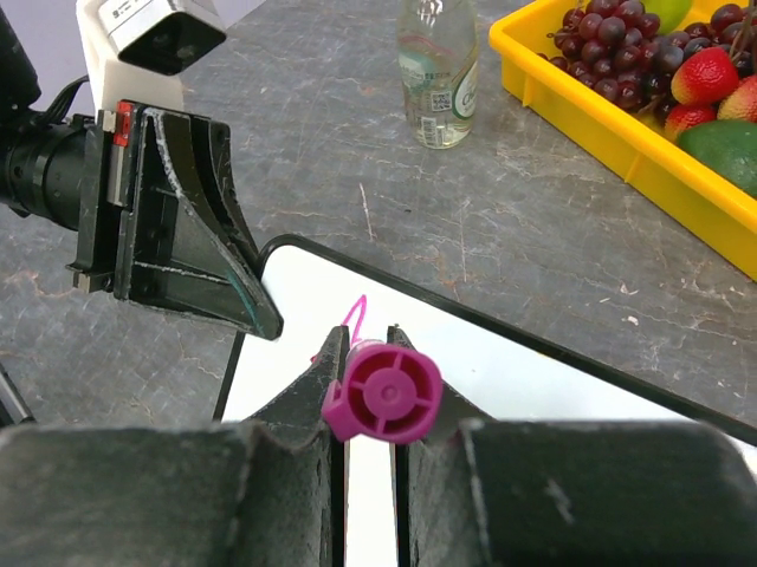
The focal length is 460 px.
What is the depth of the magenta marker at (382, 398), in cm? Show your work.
Actual size ≈ 1.5 cm
Endpoints: (380, 439), (385, 342)
Apparent size = sqrt((385 - 380)^2 + (439 - 342)^2) = 97 px
Distance from the camera = focal length * actual size / apparent size = 460 * 1.5 / 97 = 7.1 cm
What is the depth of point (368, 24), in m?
0.567
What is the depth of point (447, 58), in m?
0.363
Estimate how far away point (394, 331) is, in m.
0.146
